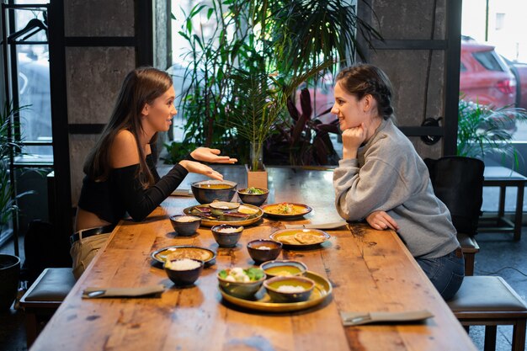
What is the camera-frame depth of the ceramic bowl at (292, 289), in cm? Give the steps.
Edges: (263, 285), (315, 285)
Real size across the line of sight ≈ 13.4 cm
Size in the image = 315 − 263 = 52 px
Focal length ≈ 710 px
Distance = focal length × real size ÷ size in the image = 710 × 13.4 ÷ 52 = 183.0 cm
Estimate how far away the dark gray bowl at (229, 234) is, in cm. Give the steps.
Edges: (211, 229), (243, 229)
Real size across the line of sight ≈ 10.5 cm
Size in the image = 243 − 211 = 32 px
Distance = focal length × real size ÷ size in the image = 710 × 10.5 ÷ 32 = 233.0 cm
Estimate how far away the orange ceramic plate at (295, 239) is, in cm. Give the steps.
Edges: (269, 237), (329, 237)
Real size across the line of sight ≈ 20.5 cm
Size in the image = 329 − 269 = 60 px
Distance = focal length × real size ÷ size in the image = 710 × 20.5 ÷ 60 = 242.6 cm
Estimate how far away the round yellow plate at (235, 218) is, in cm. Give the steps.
Edges: (183, 212), (263, 211)
Real size across the line of sight ≈ 29.8 cm
Size in the image = √((263 − 183)² + (212 − 211)²) = 80 px
Distance = focal length × real size ÷ size in the image = 710 × 29.8 ÷ 80 = 264.5 cm
